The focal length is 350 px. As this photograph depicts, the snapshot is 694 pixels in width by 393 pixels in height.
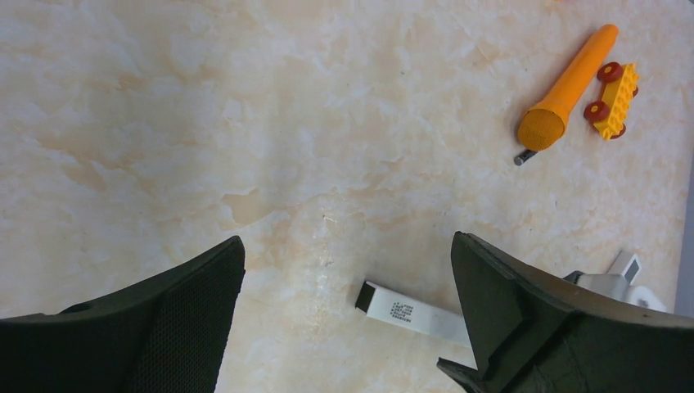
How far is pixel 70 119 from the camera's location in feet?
0.79

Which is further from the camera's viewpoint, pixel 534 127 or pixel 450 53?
pixel 534 127

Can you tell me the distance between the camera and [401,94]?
0.36 m

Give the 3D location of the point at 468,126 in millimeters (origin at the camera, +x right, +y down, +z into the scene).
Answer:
(131, -79, 399)

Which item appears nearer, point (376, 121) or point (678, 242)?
point (376, 121)

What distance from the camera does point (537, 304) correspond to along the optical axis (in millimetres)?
85

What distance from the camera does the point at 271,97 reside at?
0.982 feet

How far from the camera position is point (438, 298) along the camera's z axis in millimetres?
391

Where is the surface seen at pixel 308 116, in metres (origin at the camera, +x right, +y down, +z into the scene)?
(-0.039, -0.071, 0.315)

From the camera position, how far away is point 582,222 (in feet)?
1.65

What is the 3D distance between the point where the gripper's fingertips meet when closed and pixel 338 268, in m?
0.19

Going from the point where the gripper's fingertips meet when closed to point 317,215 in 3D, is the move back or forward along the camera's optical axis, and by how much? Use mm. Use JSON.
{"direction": "forward", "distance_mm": 174}

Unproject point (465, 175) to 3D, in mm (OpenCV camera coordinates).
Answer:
(127, -24, 400)

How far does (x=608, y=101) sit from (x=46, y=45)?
61.3 centimetres

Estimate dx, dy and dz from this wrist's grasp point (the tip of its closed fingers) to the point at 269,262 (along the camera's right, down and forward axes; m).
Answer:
(-0.072, 0.037, 0.156)

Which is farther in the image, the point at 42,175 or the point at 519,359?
the point at 42,175

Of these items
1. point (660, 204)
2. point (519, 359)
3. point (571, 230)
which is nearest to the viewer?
point (519, 359)

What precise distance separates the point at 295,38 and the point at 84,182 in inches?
7.77

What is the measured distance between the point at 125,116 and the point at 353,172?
189 millimetres

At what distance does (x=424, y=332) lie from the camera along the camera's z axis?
35.4 centimetres

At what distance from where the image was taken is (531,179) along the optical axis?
0.45 m

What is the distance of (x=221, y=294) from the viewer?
117mm

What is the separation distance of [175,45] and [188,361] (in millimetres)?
251

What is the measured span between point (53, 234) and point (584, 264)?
611 mm

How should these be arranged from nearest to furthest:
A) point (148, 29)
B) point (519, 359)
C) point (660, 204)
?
1. point (519, 359)
2. point (148, 29)
3. point (660, 204)

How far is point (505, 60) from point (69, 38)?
1.382 ft

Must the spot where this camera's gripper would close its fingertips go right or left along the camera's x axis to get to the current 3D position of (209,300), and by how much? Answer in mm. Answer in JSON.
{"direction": "left", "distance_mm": 43}
